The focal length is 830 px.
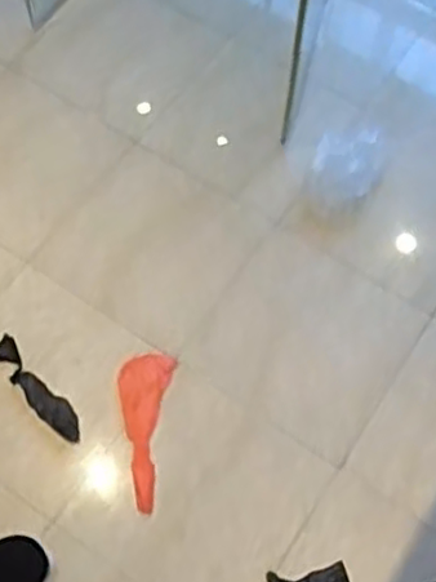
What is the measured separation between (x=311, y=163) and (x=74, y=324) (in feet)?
1.515

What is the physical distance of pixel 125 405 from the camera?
1.234 metres

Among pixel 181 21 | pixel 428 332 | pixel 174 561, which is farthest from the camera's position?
pixel 181 21

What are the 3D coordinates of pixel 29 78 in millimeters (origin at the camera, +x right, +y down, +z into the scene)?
(-335, -378, 1455)

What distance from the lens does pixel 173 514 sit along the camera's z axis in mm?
1167

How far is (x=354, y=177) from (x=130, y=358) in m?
0.457

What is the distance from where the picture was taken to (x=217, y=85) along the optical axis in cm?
145.7

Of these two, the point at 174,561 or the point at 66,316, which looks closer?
the point at 174,561

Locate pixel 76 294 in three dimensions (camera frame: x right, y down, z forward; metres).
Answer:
(-0.223, 0.005, 1.310)

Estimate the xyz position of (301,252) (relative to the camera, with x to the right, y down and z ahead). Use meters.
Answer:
(0.132, -0.062, 1.312)

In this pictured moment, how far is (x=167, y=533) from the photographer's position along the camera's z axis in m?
1.157

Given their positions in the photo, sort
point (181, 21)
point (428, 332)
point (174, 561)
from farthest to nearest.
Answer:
1. point (181, 21)
2. point (428, 332)
3. point (174, 561)

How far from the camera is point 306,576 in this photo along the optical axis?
113.1 cm

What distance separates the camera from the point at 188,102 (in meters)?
1.473

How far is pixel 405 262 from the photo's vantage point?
4.275 feet

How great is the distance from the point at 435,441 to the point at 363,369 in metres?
0.144

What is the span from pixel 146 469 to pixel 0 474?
20.8 centimetres

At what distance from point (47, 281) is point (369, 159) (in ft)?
1.818

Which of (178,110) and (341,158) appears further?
(178,110)

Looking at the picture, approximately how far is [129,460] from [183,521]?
4.69 inches

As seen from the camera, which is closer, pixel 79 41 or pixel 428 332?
pixel 428 332

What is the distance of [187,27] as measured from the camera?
1.401m

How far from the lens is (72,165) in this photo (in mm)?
1408
